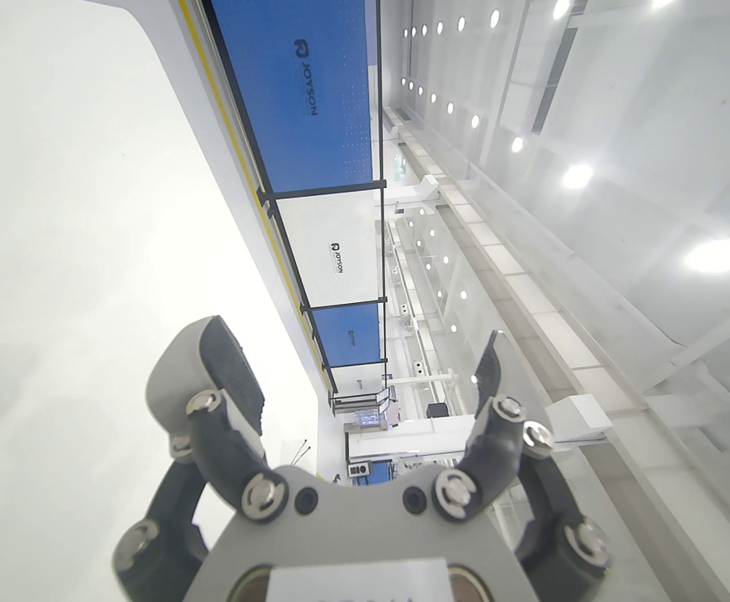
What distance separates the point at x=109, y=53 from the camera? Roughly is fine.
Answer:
It's roughly 216 mm from the lens.
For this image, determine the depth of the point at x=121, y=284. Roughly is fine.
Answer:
Around 221 mm.
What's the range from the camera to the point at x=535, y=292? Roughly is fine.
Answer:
It's about 3815 mm away.
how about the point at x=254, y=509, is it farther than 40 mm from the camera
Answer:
yes
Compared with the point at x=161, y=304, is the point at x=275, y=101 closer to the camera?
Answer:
no
